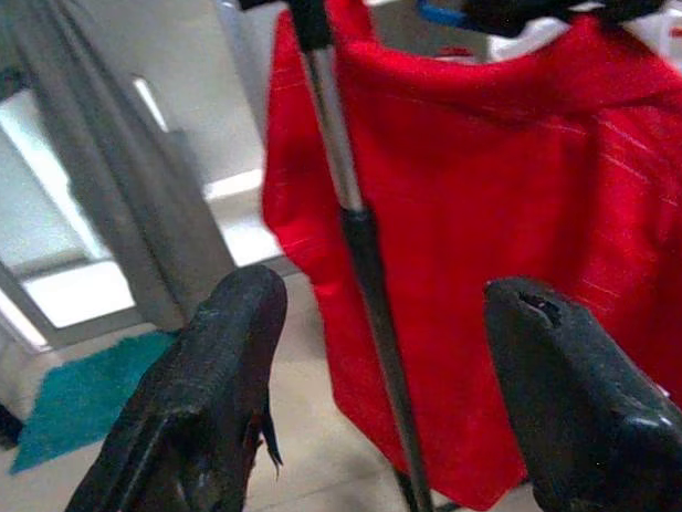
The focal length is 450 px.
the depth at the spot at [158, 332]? I'd estimate 1365 millimetres.
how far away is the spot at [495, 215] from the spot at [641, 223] It comes to 96 millimetres.
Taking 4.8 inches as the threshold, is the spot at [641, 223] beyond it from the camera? yep
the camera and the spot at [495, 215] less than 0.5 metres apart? yep
